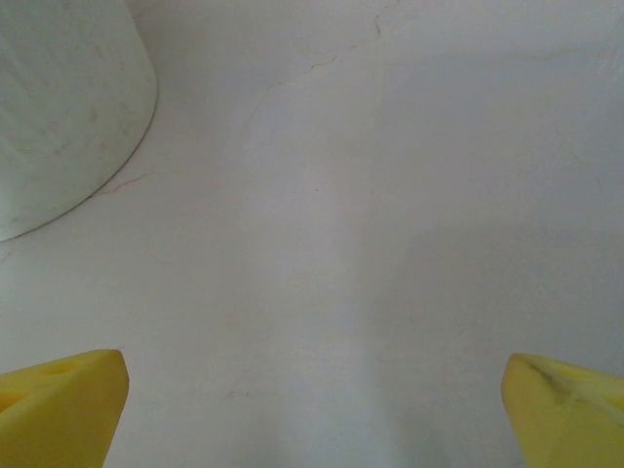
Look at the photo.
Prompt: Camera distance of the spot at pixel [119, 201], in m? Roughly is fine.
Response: approximately 0.24 m

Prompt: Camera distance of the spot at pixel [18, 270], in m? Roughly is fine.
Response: approximately 0.23 m

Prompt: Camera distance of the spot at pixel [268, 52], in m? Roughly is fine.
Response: approximately 0.30 m

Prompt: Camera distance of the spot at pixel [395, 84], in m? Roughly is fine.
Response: approximately 0.27 m

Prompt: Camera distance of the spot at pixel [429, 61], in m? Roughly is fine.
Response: approximately 0.28 m

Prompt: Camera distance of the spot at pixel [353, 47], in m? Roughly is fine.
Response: approximately 0.29 m

